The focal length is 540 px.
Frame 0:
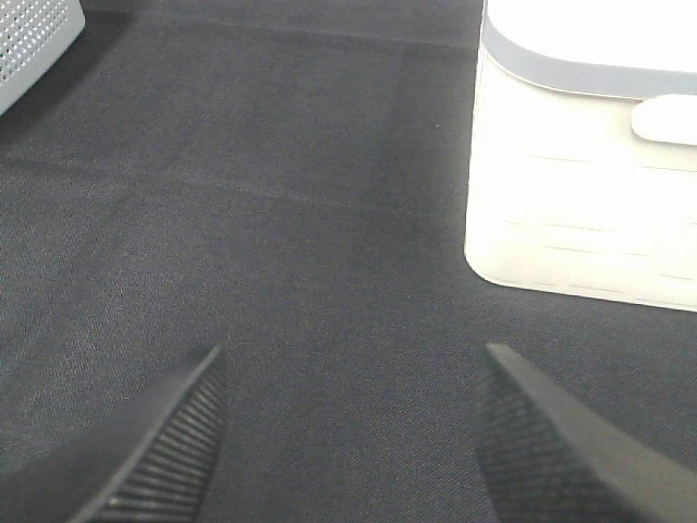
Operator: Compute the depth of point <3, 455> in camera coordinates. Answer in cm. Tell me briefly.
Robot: The camera is 35.0 centimetres from point <3, 455>.
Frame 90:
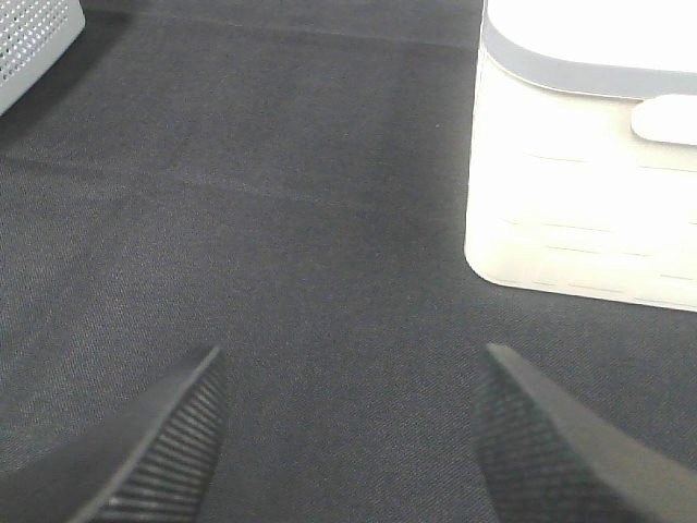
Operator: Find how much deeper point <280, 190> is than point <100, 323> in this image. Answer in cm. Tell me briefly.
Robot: That's about 9.0 centimetres.
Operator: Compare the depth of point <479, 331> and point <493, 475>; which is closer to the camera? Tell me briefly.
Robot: Point <493, 475>, I think.
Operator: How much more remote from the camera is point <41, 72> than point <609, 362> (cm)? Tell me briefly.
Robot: Just about 23.2 centimetres.
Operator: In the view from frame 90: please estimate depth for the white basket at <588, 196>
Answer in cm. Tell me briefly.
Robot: That's 33.8 centimetres.
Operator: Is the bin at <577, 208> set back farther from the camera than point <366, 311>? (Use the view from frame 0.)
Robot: No
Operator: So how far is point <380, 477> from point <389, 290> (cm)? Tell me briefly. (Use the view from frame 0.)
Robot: Roughly 14.2 centimetres.
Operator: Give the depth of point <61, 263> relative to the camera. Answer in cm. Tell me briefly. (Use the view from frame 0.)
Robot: Depth: 45.1 centimetres.
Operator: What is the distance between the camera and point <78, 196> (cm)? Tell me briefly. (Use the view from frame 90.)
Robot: Its depth is about 50.1 centimetres.
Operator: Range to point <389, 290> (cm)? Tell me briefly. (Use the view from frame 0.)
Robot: The depth is 43.1 centimetres.
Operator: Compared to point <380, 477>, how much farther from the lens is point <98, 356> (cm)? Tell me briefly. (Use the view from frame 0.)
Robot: 5.5 centimetres.
